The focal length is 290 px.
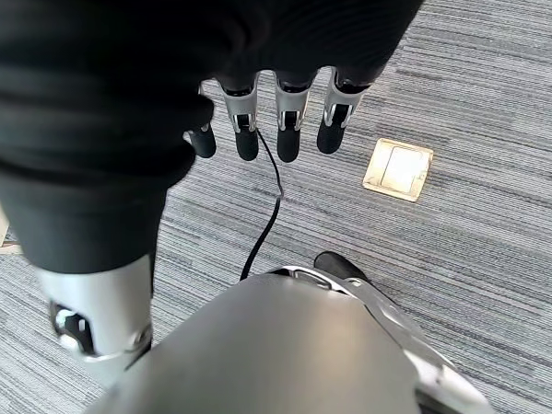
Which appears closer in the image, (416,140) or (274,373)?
(274,373)

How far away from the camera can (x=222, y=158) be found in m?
0.60

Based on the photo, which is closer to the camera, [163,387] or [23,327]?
[163,387]

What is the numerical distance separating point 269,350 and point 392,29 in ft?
0.31

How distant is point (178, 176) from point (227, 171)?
0.54 m

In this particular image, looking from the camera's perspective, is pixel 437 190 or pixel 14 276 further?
pixel 14 276

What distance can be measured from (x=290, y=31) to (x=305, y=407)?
92mm

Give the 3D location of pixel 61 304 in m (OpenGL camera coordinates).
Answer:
(-0.052, -0.024, -0.067)

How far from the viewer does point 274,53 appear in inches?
3.06

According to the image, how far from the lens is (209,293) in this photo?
56.1 cm

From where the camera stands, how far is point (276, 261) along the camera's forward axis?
0.56 meters

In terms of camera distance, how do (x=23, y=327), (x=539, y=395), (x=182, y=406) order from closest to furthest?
(x=182, y=406), (x=539, y=395), (x=23, y=327)

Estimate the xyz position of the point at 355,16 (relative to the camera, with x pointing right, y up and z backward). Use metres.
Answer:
(0.018, 0.044, -0.070)

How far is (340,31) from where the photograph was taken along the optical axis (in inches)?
2.93

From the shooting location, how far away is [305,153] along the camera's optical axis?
1.908 feet

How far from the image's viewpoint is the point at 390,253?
0.53 m

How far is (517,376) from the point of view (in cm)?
46.5

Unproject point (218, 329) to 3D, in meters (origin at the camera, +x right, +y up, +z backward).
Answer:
(-0.018, -0.039, -0.090)

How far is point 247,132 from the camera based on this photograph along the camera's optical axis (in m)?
0.17

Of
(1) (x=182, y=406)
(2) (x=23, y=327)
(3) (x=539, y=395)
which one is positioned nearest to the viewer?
(1) (x=182, y=406)

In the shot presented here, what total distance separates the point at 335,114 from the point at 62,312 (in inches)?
5.84

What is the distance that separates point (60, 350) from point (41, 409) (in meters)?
0.15
